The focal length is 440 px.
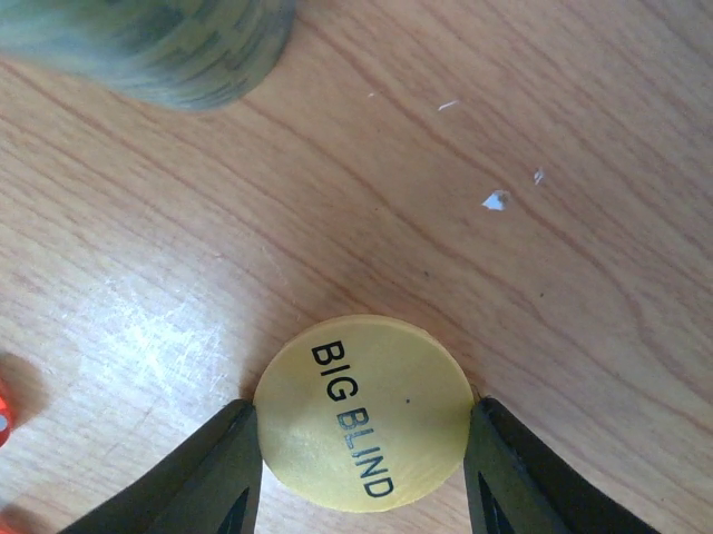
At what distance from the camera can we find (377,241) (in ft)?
0.282

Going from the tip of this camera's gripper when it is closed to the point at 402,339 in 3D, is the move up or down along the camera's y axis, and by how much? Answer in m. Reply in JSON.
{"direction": "up", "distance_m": 0.019}

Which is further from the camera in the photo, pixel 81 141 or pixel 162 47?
pixel 81 141

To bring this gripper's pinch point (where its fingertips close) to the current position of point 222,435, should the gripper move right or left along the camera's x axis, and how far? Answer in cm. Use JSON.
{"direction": "left", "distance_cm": 2.3}

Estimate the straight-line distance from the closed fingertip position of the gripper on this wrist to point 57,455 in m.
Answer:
0.070

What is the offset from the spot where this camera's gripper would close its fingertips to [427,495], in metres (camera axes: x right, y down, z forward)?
(0.015, 0.020, 0.007)

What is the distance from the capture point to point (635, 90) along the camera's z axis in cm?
7.9

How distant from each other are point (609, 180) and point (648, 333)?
3.5cm

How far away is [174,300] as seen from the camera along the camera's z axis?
89 mm

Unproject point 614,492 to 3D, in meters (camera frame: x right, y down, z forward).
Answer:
(0.061, 0.054, 0.103)

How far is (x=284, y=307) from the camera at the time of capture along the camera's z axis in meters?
0.089

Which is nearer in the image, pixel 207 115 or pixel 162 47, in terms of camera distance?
pixel 162 47

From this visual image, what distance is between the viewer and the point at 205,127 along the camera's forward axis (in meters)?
0.080

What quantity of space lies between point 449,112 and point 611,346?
0.060m

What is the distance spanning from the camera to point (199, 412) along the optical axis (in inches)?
3.76

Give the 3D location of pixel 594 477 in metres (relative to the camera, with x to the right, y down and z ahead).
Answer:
(0.056, 0.050, 0.102)

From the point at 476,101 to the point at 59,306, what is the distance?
0.301 feet

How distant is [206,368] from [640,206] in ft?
0.309

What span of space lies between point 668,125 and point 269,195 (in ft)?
0.251

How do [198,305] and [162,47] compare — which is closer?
[162,47]

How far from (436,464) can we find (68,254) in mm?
86

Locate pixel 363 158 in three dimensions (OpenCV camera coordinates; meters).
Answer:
(0.001, -0.020, 0.082)

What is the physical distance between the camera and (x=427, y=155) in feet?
0.268

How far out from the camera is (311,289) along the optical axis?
8.8 centimetres

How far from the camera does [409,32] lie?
0.076 meters
